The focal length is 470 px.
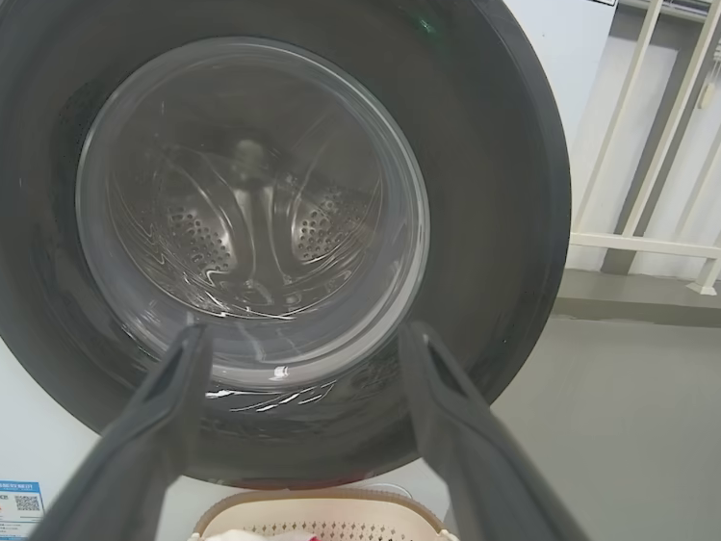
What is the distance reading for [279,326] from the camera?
1.624 feet

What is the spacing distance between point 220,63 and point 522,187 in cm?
25.5

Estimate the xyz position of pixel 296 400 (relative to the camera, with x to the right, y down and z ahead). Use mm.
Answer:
(-63, 131, 468)

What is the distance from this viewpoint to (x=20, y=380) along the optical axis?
1.422ft

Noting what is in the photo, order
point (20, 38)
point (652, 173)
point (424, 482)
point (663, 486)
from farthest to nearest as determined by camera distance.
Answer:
point (652, 173)
point (663, 486)
point (424, 482)
point (20, 38)

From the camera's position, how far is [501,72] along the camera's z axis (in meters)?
0.34

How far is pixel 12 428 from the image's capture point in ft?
1.49

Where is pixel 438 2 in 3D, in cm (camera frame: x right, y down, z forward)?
(5.3, -18.3, 32.4)

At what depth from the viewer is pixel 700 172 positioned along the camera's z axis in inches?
62.07

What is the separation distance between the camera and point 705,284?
1.68 metres

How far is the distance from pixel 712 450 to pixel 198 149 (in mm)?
1111

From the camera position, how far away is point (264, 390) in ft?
1.54

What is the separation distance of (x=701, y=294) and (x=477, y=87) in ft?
5.53

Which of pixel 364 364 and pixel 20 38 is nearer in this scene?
pixel 20 38

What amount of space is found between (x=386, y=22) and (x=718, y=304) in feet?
5.53

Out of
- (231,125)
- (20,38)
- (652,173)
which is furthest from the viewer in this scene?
(652,173)

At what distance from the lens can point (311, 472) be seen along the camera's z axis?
456 millimetres

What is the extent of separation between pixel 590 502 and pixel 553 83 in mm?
686

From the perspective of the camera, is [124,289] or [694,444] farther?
[694,444]

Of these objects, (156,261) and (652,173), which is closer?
(156,261)

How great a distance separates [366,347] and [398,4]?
0.30 m

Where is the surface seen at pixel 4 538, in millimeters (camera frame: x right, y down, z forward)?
(-426, 325, 514)

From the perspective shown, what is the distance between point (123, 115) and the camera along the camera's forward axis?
368 mm
